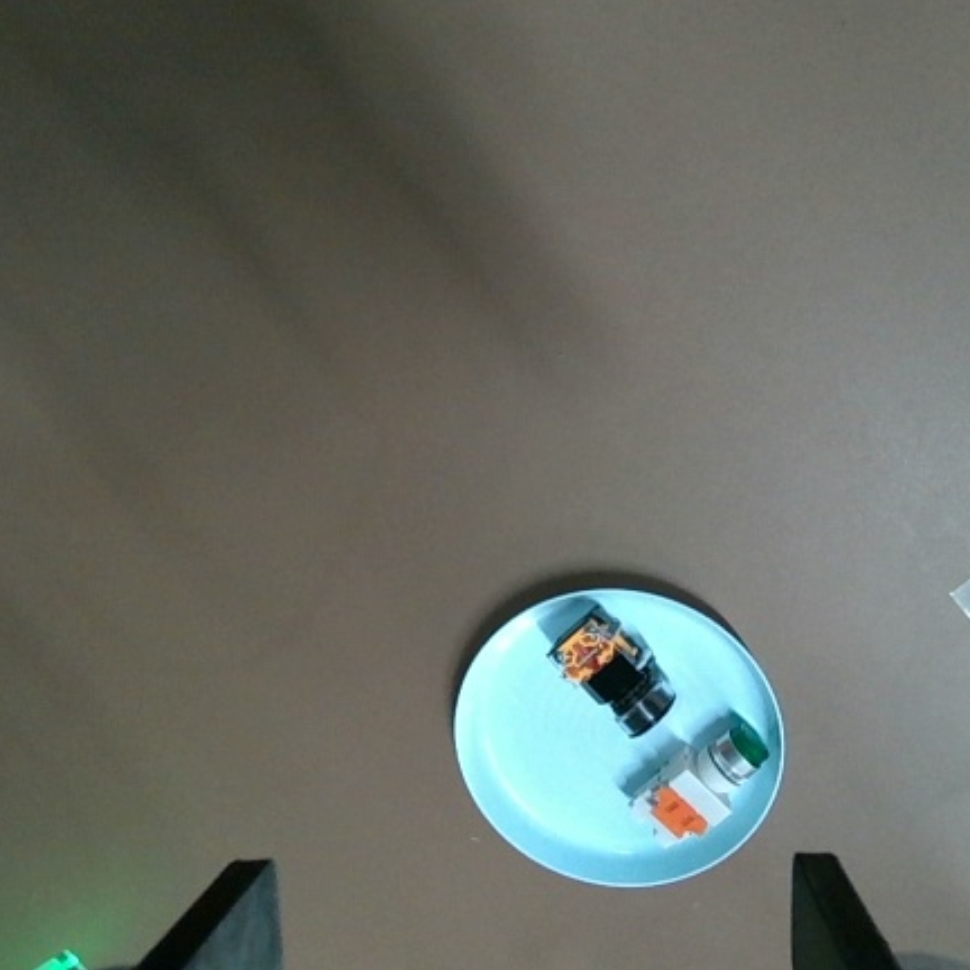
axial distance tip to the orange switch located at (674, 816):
30.4 centimetres
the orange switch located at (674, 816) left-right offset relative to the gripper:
Right 5.3 centimetres
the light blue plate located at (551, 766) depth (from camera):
50.8 centimetres
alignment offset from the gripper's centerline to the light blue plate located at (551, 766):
Left 1.6 centimetres, down 9.6 centimetres
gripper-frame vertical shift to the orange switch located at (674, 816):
Down 11.3 centimetres
